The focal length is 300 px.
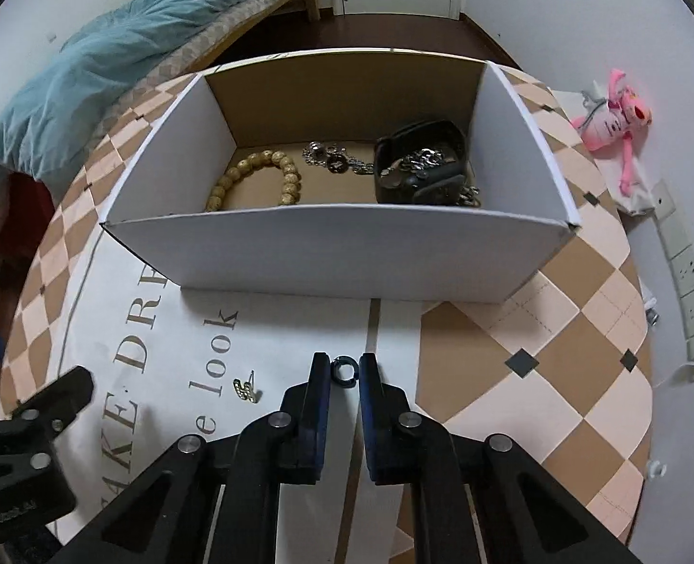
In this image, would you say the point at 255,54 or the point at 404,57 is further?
the point at 255,54

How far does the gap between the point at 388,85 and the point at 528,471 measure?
0.626ft

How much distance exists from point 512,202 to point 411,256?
0.206 ft

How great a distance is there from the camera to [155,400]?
128mm

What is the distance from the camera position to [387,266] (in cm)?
11.1

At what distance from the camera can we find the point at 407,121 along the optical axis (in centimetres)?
17.0

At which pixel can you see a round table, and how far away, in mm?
(562,325), 127 mm

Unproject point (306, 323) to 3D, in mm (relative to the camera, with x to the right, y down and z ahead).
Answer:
(-19, 20, 141)

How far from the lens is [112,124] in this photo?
12.97 inches

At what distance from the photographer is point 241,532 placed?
41 mm

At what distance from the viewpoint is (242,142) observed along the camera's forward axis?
0.192 m

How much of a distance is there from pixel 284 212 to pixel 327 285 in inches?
2.19

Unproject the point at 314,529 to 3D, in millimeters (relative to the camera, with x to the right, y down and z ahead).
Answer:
(-14, 112, 99)

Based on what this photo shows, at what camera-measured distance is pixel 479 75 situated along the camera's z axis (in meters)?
0.128

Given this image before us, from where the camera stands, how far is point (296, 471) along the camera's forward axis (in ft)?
0.217

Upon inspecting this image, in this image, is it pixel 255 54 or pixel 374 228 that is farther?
pixel 255 54

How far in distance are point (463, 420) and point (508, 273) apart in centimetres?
6.8

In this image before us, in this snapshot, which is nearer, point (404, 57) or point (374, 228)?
point (374, 228)
